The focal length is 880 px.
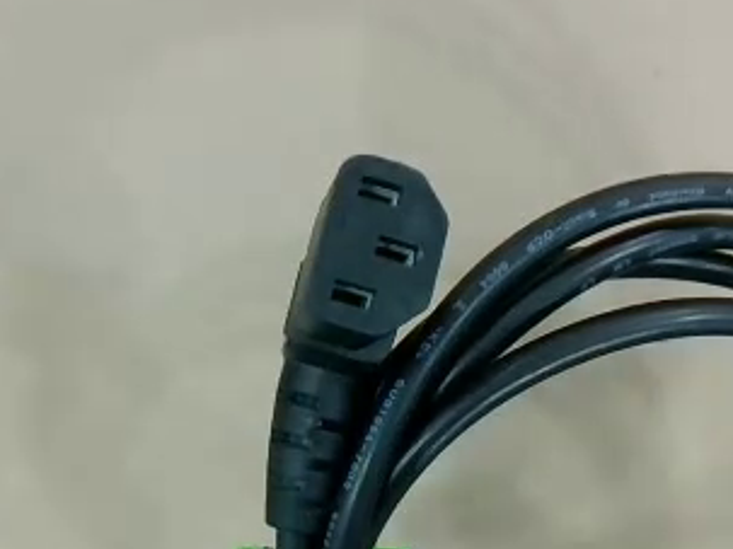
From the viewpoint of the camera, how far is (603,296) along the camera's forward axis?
22.3 cm

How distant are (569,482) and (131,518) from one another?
120 millimetres

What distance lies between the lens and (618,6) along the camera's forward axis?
225 millimetres

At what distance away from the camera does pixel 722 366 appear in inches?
9.01

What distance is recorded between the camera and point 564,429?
22.8 cm

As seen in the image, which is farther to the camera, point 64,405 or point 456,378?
point 64,405

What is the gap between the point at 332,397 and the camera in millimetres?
126

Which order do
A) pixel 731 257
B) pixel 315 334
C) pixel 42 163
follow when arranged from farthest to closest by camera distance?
1. pixel 42 163
2. pixel 731 257
3. pixel 315 334

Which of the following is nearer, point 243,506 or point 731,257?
point 731,257

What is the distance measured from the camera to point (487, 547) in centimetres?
22.9

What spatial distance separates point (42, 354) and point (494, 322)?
141 mm

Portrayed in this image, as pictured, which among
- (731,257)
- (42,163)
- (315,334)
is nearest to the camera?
(315,334)

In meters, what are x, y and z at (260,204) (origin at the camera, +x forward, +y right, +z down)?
(0.225, -0.027, -0.018)

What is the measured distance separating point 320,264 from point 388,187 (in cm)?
1.5

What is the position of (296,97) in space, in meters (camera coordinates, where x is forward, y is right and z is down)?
(0.225, -0.018, -0.046)

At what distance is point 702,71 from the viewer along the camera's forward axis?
0.226 m

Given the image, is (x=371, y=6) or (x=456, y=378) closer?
(x=456, y=378)

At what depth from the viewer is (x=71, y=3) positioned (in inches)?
8.75

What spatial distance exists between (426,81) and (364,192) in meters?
0.110

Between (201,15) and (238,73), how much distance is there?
1.9cm

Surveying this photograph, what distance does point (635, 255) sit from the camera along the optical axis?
0.137 metres

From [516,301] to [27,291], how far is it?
0.145 meters

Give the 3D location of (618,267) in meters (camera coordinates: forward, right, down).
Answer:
(0.137, 0.040, -0.002)
